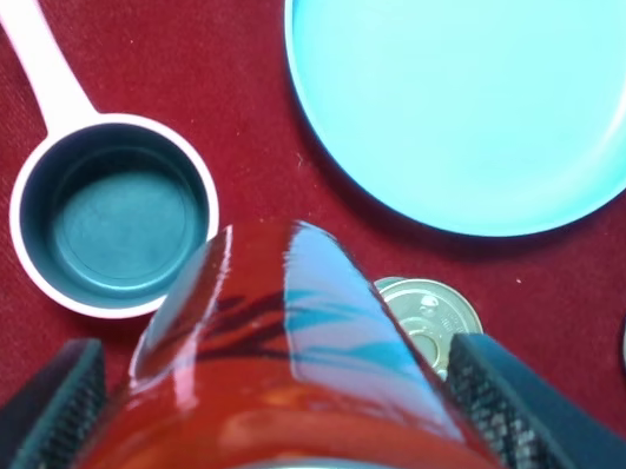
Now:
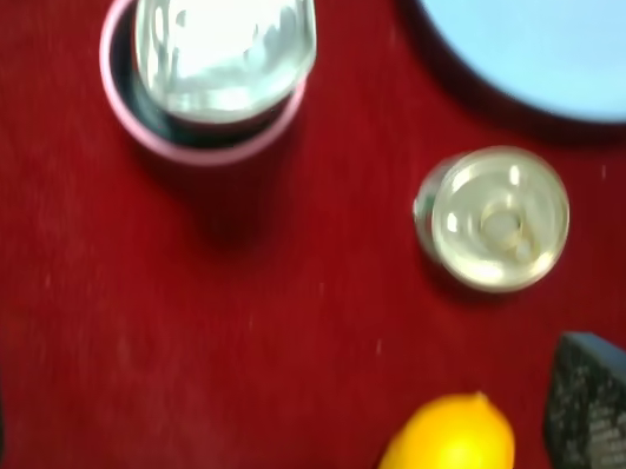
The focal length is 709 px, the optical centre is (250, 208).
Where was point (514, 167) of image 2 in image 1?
[426, 292]
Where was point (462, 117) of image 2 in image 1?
[376, 238]
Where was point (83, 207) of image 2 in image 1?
[5, 361]
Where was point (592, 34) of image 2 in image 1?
[491, 152]
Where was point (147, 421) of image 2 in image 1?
out of view
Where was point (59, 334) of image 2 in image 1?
out of view
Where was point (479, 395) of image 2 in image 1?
out of view
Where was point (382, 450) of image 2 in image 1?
out of view
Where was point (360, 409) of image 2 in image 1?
out of view
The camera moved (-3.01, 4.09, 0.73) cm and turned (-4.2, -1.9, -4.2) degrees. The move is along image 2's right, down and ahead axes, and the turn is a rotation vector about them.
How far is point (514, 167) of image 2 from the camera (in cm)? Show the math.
Match in image 1: (426, 292)
Lens distortion: small
Corrected for the turn = (426, 292) rotated by (4.2, 1.9, 4.2) degrees = (445, 254)
Disparity in y = 254 - 167 = 87 px
Pixels from centre = 254 - 208 = 46 px
Depth = (focal length × move down - pixels from centre × move ahead) / disparity = (709 × 4.09 - 46 × 0.73) / 87 = (2899.81 - 33.58) / 87 = 2866.23 / 87 = 32.9 cm
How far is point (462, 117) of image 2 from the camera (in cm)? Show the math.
Match in image 1: (376, 238)
Lens distortion: small
Corrected for the turn = (376, 238) rotated by (4.2, 1.9, 4.2) degrees = (400, 196)
Disparity in y = 196 - 117 = 79 px
Pixels from centre = 196 - 208 = -12 px
Depth = (focal length × move down - pixels from centre × move ahead) / disparity = (709 × 4.09 - (-12) × 0.73) / 79 = (2899.81 - (-8.76)) / 79 = 2908.57 / 79 = 36.8 cm
